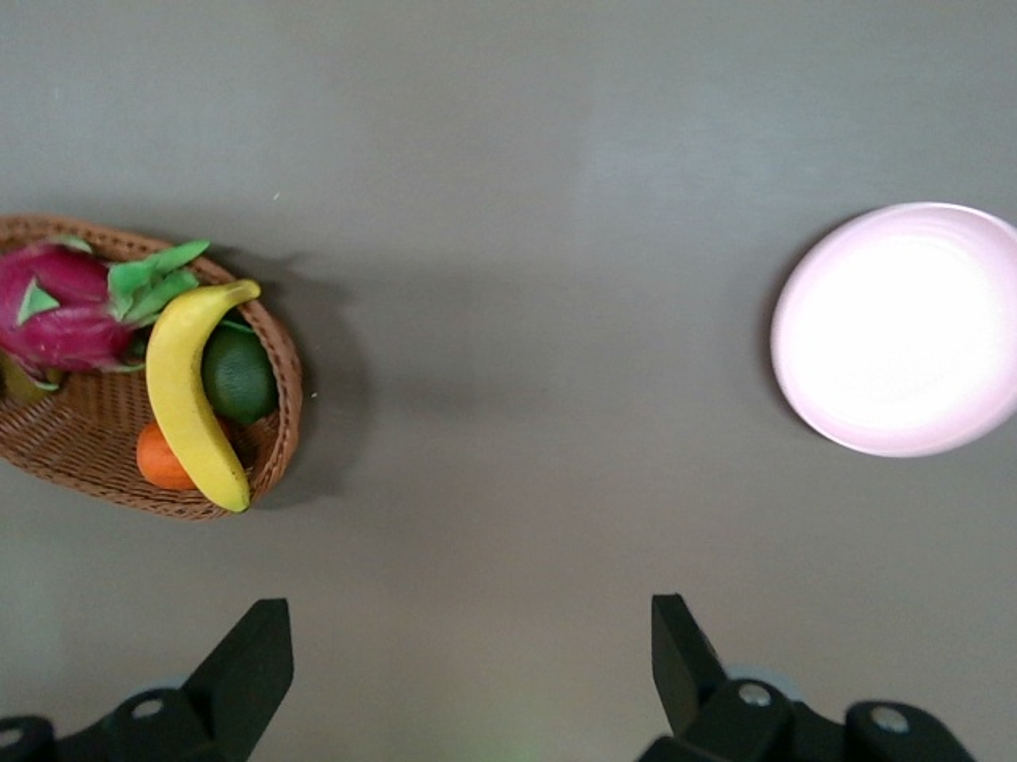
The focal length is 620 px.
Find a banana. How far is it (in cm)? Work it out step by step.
Position in the image: (181, 408)
Edge pixels: (195, 481), (205, 286)
Size in the image = sqrt((205 - 195)^2 + (481 - 286)^2) = 195 px
Physical size ≈ 15.7 cm
Depth = focal length * physical size / size in the image = 620 * 15.7 / 195 = 49.9 cm
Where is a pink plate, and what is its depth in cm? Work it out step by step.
Position in the image: (895, 337)
Edge pixels: (893, 207), (893, 456)
Size in the image = 456 - 207 = 249 px
Physical size ≈ 19.7 cm
Depth = focal length * physical size / size in the image = 620 * 19.7 / 249 = 49.1 cm
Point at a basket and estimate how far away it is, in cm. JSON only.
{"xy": [72, 437], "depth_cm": 58.9}
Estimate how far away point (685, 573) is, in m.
0.57
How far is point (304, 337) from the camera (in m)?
0.56
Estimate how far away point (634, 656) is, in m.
0.60
